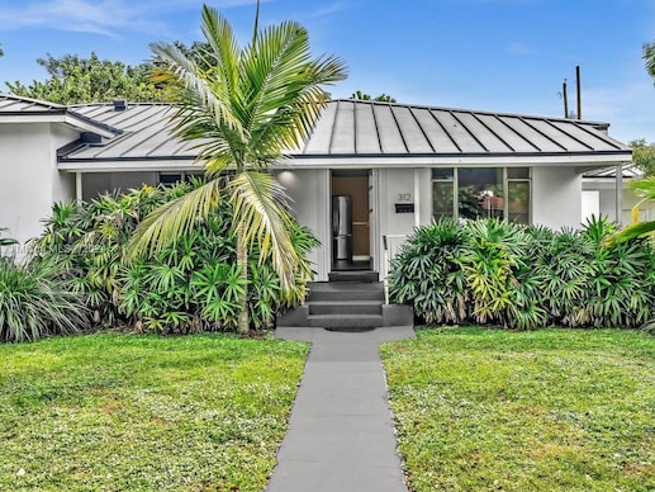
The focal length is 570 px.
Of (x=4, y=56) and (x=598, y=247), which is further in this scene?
(x=4, y=56)

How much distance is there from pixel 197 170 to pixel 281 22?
4280 millimetres

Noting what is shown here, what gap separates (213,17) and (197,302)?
175 inches

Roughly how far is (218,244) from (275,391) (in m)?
3.99

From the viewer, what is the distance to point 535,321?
9.45m

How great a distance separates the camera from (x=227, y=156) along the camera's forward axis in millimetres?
9135

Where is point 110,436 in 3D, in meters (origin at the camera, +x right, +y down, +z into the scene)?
(-1.85, 1.63, 4.90)

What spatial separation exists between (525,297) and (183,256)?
5793 mm

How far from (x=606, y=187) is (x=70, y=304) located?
1596 cm

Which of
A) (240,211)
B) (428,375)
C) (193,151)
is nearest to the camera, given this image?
(428,375)

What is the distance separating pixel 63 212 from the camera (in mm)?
10252

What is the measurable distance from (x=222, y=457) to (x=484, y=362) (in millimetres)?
3874

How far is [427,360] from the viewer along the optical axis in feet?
23.8

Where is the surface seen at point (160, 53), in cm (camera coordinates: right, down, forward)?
(-247, -284, 851)

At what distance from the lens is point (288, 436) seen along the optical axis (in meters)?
4.99

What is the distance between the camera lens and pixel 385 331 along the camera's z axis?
31.2 feet

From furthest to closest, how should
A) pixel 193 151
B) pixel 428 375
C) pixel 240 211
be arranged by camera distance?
pixel 193 151
pixel 240 211
pixel 428 375

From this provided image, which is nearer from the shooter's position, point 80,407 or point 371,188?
point 80,407

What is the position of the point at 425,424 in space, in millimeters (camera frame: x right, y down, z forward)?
(887, 1616, 5095)

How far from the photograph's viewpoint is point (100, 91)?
33.2 meters

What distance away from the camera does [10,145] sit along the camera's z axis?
11178mm

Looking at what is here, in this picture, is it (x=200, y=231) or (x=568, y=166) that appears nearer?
(x=200, y=231)

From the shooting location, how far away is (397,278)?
1008 centimetres
